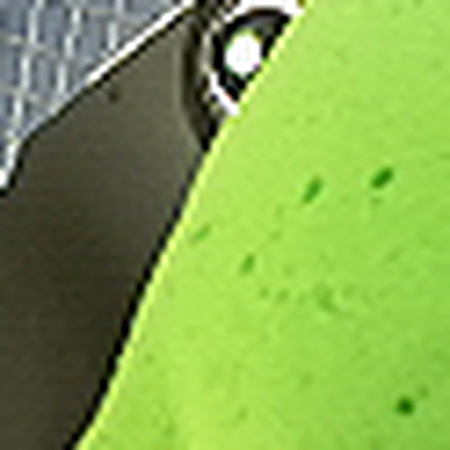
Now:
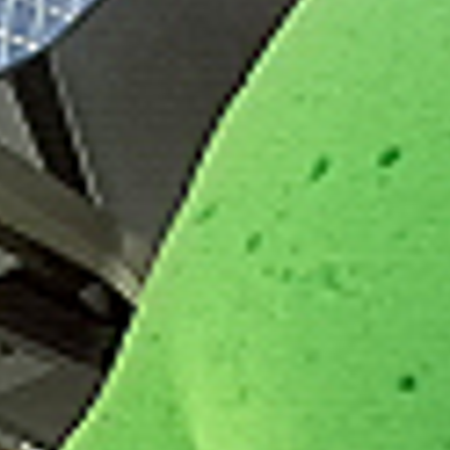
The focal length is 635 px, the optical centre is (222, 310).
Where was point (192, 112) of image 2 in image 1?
[36, 353]
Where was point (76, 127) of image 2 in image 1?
out of view
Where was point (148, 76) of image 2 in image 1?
out of view
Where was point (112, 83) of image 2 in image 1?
out of view
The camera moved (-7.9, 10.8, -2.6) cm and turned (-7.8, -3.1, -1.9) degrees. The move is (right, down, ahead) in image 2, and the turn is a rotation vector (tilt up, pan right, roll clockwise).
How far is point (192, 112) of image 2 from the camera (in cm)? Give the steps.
Same point in image 1: (36, 353)
Lens distortion: small
Without the rotation = (36, 353) rotated by (7.8, 3.1, 1.9) degrees = (73, 261)
Parallax in y = 261 - 112 = 149 px
Pixels from centre = 261 - 310 = -49 px
Depth = (focal length * move down - pixels from centre * move ahead) / parallax = (635 * 10.8 - (-49) * (-2.6)) / 149 = (6858 - 127.4) / 149 = 6730.6 / 149 = 45.2 cm
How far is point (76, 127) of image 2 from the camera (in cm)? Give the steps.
Same point in image 1: out of view, so can't triangulate
Estimated depth ~ 52.2 cm
